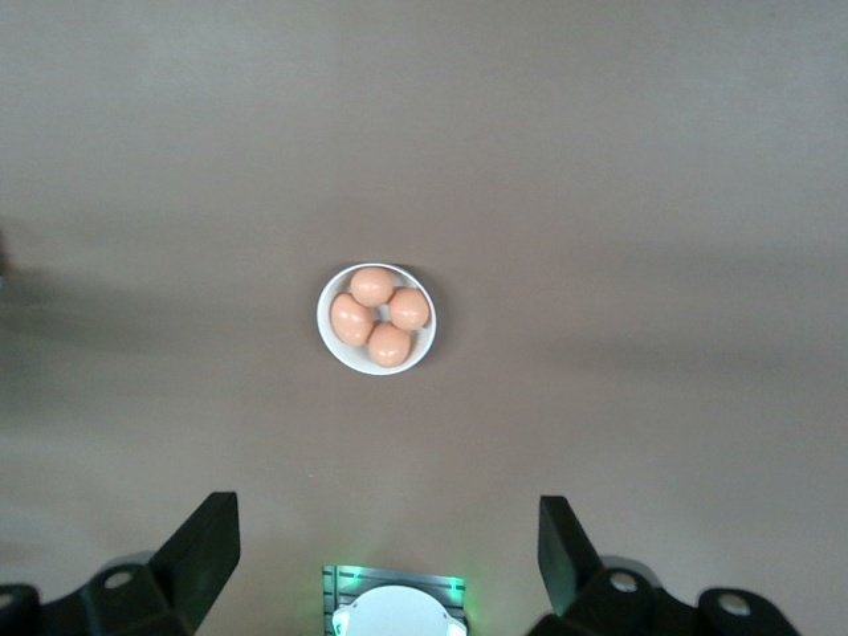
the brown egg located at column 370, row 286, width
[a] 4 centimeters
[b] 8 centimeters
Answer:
[a]
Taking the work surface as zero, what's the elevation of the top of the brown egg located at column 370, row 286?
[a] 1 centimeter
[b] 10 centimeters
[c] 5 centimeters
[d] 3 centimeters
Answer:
[c]
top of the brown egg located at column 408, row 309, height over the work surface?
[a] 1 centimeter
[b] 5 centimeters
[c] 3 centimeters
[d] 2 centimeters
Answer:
[b]
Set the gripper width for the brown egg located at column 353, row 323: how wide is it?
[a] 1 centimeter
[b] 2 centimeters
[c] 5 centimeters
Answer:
[c]
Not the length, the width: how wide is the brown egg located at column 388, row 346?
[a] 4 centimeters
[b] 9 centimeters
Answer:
[a]
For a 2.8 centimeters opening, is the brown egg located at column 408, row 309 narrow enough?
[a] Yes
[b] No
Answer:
[b]
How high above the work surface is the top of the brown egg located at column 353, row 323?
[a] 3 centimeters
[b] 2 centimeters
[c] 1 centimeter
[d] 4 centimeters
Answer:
[d]
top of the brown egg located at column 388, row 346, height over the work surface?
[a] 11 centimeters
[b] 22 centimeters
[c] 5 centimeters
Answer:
[c]
